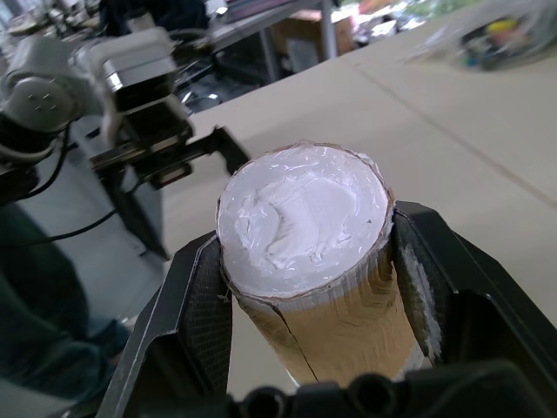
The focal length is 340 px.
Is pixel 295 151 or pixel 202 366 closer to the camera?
pixel 202 366

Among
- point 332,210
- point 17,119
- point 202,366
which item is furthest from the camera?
point 17,119

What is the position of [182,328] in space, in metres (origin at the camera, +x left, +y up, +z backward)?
(0.017, -0.022, -0.062)

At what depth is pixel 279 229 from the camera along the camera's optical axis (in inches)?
3.66

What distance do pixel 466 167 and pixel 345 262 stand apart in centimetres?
32.8

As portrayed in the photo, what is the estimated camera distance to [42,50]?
27.6 cm

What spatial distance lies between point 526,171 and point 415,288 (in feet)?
1.074

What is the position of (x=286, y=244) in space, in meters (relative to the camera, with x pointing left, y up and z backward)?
(-0.003, -0.009, -0.089)

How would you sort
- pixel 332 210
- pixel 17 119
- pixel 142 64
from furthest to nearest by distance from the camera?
pixel 17 119 > pixel 142 64 > pixel 332 210

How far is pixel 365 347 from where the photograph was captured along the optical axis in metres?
0.099

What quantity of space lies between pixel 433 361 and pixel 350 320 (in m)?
0.021

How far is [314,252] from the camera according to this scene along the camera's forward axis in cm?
8.4

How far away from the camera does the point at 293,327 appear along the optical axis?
0.277 feet

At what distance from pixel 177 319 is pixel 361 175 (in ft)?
0.202

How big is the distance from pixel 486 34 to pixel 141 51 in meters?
0.492

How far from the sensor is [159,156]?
240 millimetres

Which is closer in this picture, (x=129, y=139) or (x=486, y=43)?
(x=129, y=139)

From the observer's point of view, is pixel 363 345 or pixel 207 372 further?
pixel 363 345

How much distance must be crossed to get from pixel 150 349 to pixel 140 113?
0.192 meters

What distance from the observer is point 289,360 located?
0.340ft

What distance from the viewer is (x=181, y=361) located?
6.3 cm

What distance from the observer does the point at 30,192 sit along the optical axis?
35.8 centimetres

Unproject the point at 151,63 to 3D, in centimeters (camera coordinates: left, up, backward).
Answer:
(7.0, 8.3, -19.4)
